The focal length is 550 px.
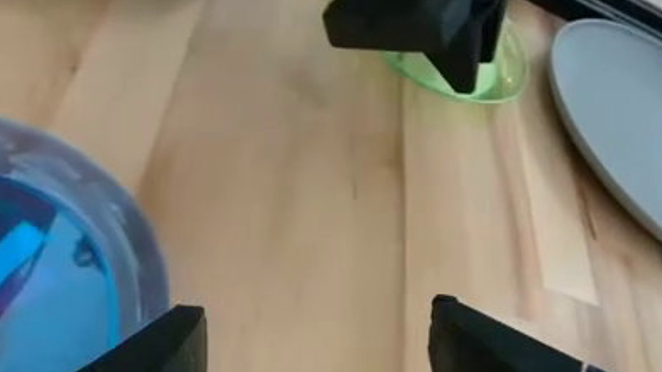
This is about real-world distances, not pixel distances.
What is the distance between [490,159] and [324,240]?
0.488ft

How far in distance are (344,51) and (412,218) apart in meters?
0.122

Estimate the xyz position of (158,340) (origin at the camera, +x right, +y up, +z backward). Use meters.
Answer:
(-0.026, -0.023, -0.080)

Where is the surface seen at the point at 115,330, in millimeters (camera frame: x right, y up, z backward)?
(-80, -54, -194)

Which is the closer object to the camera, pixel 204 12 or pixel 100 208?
pixel 100 208

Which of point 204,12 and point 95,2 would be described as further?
point 204,12

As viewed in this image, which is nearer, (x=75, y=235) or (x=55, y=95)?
(x=75, y=235)

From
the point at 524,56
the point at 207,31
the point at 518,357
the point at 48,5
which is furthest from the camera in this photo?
the point at 524,56

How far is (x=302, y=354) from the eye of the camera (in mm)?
226

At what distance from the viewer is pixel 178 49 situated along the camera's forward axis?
29.3 centimetres

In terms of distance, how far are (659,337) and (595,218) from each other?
8.1 centimetres

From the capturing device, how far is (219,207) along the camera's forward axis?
0.249m

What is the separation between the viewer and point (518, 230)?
1.106 ft

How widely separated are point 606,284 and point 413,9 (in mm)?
226

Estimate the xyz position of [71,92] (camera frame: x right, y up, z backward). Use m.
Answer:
(-0.120, 0.044, -0.247)

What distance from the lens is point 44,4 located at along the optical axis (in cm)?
26.9

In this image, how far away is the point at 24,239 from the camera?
19.6cm

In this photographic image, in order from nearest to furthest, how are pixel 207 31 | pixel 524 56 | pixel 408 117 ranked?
pixel 207 31 → pixel 408 117 → pixel 524 56

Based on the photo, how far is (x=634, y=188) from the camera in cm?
41.6

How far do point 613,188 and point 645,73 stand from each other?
0.187 metres

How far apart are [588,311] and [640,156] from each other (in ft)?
0.597

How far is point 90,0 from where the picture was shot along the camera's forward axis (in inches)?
11.17

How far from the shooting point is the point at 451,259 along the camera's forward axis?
29.9 cm
